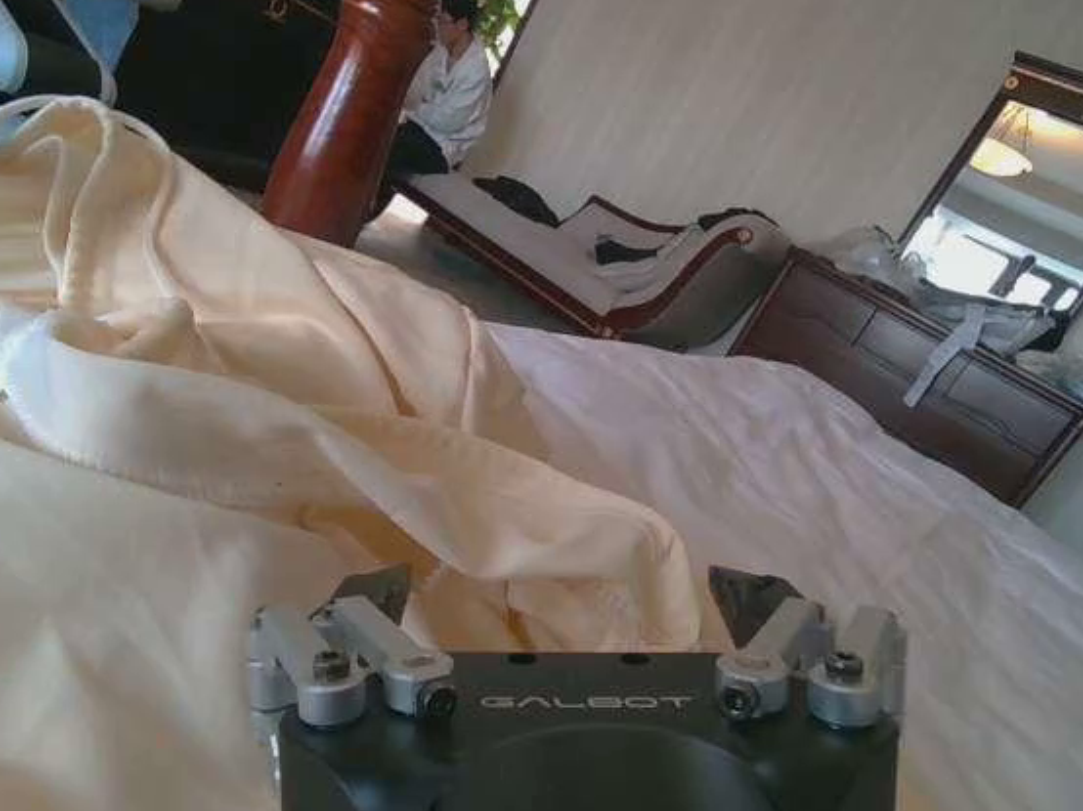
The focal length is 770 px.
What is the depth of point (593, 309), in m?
3.15
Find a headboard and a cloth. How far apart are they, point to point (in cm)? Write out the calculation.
Headboard: pixel (329, 165), depth ≈ 70.8 cm
Cloth: pixel (450, 96), depth ≈ 358.8 cm
Offset in the image plane ≈ 125.5 cm
Depth offset = 358.8 − 70.8 = 288.0 cm
Total distance = √(offset in the image plane² + depth offset²) = √(125.5² + 288.0²) = 314.2 cm
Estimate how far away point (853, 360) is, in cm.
284.7
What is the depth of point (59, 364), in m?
0.21
